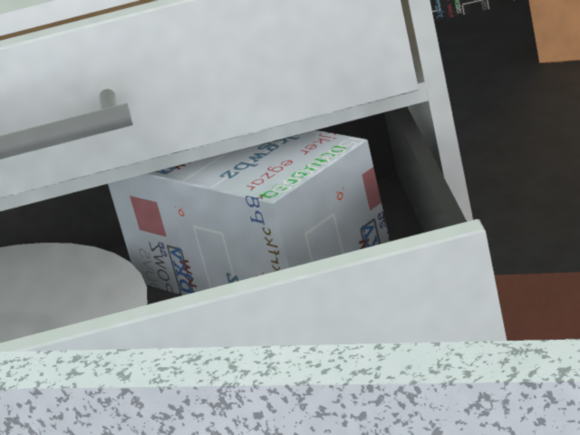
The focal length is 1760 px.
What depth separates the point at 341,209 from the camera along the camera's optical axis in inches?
33.88

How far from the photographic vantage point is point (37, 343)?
2.460 ft

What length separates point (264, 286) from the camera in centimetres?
75.1

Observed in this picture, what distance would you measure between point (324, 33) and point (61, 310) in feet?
0.679

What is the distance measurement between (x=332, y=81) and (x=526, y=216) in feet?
7.221

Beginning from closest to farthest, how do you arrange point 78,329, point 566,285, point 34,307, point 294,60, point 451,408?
point 451,408 → point 78,329 → point 294,60 → point 34,307 → point 566,285

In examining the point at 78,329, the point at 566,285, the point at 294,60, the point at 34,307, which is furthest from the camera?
the point at 566,285

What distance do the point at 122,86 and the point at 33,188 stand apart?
2.69 inches

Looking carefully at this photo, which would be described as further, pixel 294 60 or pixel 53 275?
pixel 53 275

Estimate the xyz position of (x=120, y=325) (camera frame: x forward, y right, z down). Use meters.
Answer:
(0.750, -0.072, 0.046)

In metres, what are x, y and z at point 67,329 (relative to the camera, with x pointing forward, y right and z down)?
(0.755, -0.096, 0.048)

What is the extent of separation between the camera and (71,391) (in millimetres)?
503

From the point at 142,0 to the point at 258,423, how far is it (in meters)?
0.616

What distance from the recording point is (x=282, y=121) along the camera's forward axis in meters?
0.865

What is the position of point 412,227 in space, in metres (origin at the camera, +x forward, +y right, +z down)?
(0.929, 0.065, 0.006)

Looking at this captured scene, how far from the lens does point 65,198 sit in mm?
971

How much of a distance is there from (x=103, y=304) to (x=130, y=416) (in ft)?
1.325

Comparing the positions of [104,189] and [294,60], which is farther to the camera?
[104,189]

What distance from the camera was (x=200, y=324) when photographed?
75.4 centimetres

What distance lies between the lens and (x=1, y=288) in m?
0.949

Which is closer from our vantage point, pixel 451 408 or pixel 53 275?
pixel 451 408

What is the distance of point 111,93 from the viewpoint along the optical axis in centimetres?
84.2

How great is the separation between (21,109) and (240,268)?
5.22 inches
